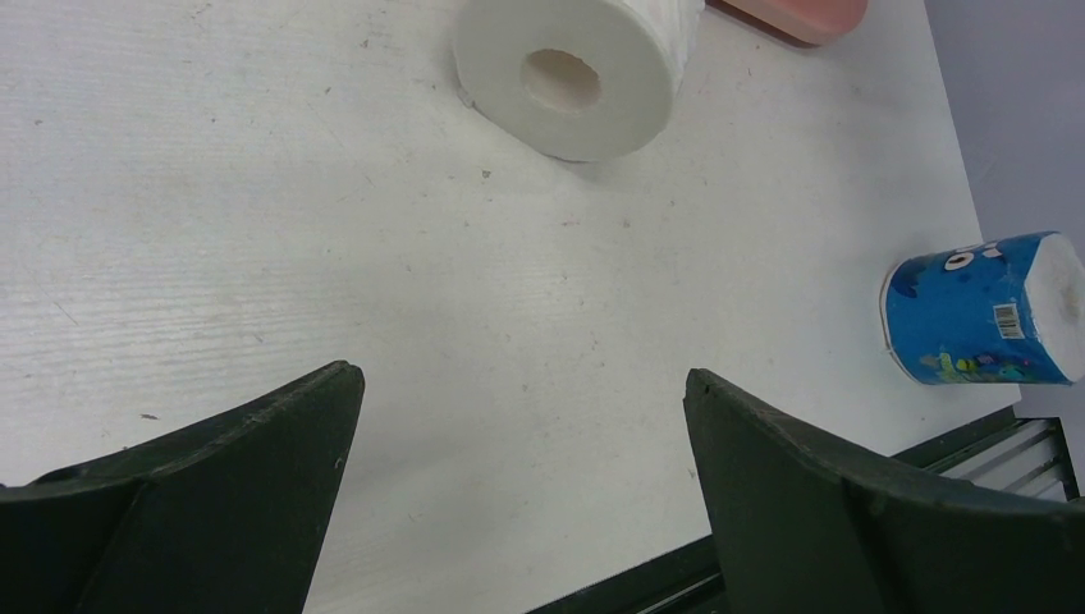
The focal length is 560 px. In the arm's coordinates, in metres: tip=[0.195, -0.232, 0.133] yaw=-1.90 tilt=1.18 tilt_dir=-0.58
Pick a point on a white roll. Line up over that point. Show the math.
White roll: pixel (571, 64)
Going straight down, the gripper lands at: (392, 402)
Offset right in the image ≈ 0.053 m
Offset up in the image ≈ 0.153 m
Image right, in the arm's axes = (cos(yaw), sin(yaw)) = (cos(-1.90), sin(-1.90)) = (-0.323, -0.946)
Image up, in the arm's axes = (-sin(yaw), cos(yaw)) = (0.946, -0.323)
Move = offset right × image right + offset up × image up = 0.053 × (-0.323, -0.946) + 0.153 × (0.946, -0.323) = (0.128, -0.100) m
New position = tip + move = (0.195, -0.232) + (0.128, -0.100) = (0.323, -0.332) m
Length of the move = √(0.128² + (-0.100)²) = 0.162 m
Lined up to begin with (within 0.02 m)? 0.162 ≥ 0.02, so no
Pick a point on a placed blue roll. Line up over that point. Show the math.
Placed blue roll: pixel (982, 301)
Going straight down, the gripper lands at: (392, 402)
Offset right in the image ≈ 0.395 m
Offset up in the image ≈ 0.084 m
Image right, in the arm's axes = (cos(yaw), sin(yaw)) = (cos(-1.90), sin(-1.90)) = (-0.323, -0.946)
Image up, in the arm's axes = (-sin(yaw), cos(yaw)) = (0.946, -0.323)
Move = offset right × image right + offset up × image up = 0.395 × (-0.323, -0.946) + 0.084 × (0.946, -0.323) = (-0.048, -0.401) m
New position = tip + move = (0.195, -0.232) + (-0.048, -0.401) = (0.147, -0.633) m
Length of the move = √((-0.048)² + (-0.401)²) = 0.404 m
Lined up to begin with (within 0.02 m)? 0.404 ≥ 0.02, so no
